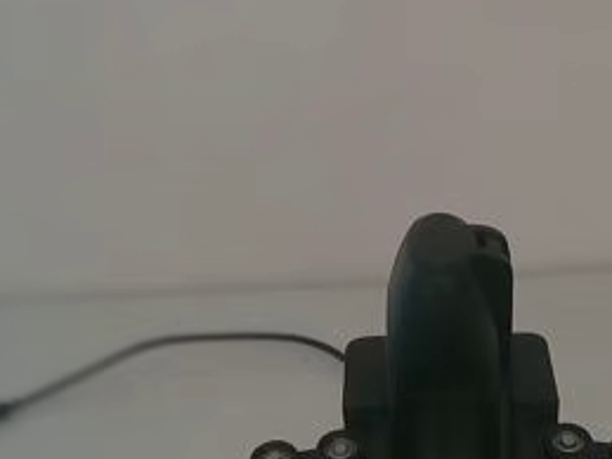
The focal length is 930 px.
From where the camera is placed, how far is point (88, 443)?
49.3 centimetres

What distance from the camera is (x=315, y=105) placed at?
22.62 inches

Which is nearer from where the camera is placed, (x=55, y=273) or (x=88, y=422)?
(x=88, y=422)

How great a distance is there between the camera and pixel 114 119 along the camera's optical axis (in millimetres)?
608

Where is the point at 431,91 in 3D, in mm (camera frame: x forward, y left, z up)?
(553, -76, 83)

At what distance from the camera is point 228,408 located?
0.50 meters

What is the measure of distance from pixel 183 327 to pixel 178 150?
0.384 feet

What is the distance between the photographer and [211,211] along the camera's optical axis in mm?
629

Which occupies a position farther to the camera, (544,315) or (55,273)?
(55,273)

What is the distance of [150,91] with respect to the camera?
0.59 metres

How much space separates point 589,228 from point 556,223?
0.068 feet

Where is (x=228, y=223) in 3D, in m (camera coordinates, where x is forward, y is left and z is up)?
(0.631, 0.050, 0.004)

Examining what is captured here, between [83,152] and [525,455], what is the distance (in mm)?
515

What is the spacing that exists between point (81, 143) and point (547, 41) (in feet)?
1.00

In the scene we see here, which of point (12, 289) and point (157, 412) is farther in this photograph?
point (12, 289)

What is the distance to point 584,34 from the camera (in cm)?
51.1

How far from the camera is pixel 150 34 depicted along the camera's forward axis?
1.884 ft

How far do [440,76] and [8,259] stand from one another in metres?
0.33

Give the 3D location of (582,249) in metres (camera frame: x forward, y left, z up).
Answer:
(0.574, -0.175, -0.013)

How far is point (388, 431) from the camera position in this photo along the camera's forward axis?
155 mm

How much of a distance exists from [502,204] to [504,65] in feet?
0.30
